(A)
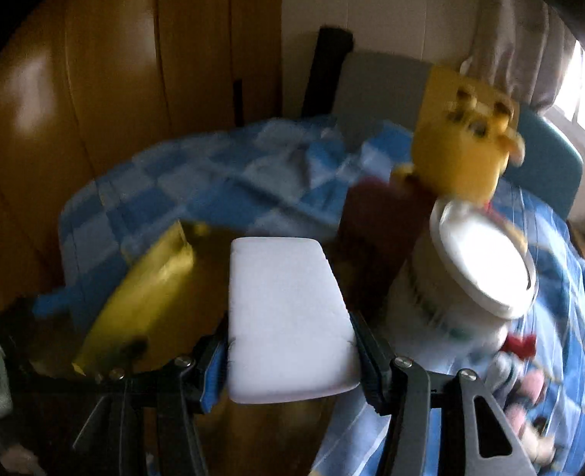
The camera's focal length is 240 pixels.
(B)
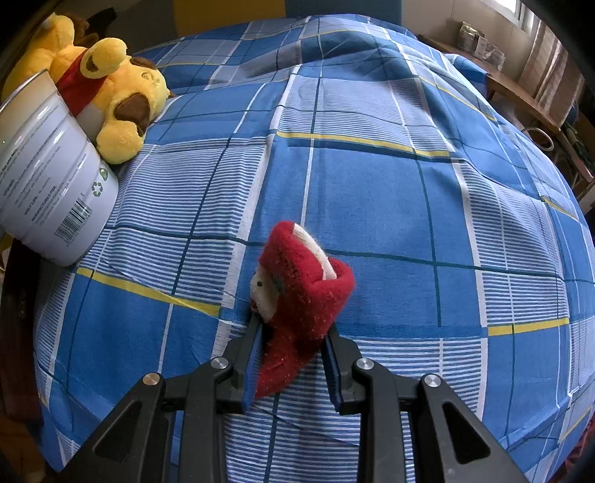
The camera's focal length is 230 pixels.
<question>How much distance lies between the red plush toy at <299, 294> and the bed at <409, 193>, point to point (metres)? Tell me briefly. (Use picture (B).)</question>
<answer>About 0.12 m apart.</answer>
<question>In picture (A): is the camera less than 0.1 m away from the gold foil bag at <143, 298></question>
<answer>No.</answer>
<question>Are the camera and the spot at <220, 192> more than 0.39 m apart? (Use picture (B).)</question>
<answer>No.</answer>
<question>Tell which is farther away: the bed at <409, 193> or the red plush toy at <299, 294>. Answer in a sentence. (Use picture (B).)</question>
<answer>The bed is further.</answer>
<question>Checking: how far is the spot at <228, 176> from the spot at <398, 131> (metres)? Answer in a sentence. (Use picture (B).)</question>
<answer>My estimate is 0.17 m.</answer>
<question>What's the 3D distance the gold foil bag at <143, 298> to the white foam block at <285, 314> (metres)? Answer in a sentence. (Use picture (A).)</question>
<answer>I'd say 0.28 m.</answer>
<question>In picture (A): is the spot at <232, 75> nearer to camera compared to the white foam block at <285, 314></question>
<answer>No.</answer>
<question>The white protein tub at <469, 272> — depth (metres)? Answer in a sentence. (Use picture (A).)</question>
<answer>The depth is 0.12 m.</answer>
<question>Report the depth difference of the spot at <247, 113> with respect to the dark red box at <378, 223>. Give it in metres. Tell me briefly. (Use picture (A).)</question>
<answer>Around 0.91 m deeper.</answer>
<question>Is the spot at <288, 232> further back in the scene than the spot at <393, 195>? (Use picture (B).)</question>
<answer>No.</answer>
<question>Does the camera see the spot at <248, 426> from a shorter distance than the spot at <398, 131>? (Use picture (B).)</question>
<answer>Yes.</answer>
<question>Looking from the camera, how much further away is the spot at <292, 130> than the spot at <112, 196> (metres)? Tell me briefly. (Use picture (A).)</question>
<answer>About 0.21 m further away.</answer>
